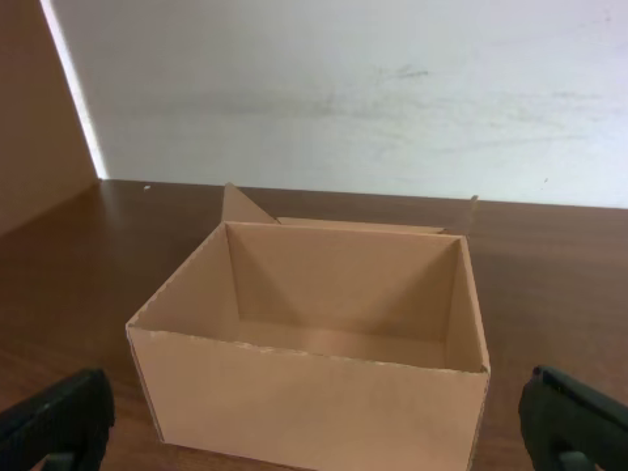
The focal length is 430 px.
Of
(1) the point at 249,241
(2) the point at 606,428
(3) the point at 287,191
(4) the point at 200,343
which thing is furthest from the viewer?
(3) the point at 287,191

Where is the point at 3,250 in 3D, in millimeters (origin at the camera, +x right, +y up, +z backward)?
(-394, -19, -544)

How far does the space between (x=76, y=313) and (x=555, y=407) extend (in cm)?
44.3

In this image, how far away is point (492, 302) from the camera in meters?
0.40

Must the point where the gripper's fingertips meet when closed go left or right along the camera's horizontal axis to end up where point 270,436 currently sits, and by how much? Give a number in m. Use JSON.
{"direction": "left", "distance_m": 0.028}

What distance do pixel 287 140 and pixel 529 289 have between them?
1.306 ft

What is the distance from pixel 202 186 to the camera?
712mm

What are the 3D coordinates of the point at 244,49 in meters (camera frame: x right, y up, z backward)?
(-0.098, 0.262, -0.599)

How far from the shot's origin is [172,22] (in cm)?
61.0

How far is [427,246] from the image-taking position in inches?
12.97

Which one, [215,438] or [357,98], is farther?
[357,98]

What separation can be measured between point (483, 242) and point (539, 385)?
0.44 m

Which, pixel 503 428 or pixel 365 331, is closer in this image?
pixel 503 428

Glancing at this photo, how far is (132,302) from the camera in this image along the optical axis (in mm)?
430

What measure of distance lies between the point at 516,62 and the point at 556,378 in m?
0.53

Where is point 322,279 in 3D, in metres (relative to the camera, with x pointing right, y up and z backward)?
(0.007, -0.037, -0.363)

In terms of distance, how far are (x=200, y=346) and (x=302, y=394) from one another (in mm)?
62

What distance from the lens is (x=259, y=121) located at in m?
0.64

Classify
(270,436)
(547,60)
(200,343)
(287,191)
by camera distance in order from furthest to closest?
1. (287,191)
2. (547,60)
3. (270,436)
4. (200,343)

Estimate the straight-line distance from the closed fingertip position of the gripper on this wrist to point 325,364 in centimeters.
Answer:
12.9

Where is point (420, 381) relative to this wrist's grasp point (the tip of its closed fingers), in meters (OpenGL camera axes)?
(0.052, -0.039, -0.115)

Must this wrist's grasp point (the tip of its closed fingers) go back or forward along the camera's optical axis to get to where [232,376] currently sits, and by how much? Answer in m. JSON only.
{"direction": "forward", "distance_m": 0.145}

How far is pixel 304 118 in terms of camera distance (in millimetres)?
622

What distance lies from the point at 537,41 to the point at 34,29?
2.288 feet

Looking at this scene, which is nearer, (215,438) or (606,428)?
(606,428)

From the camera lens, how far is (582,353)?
332 mm

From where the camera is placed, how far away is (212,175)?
712 millimetres
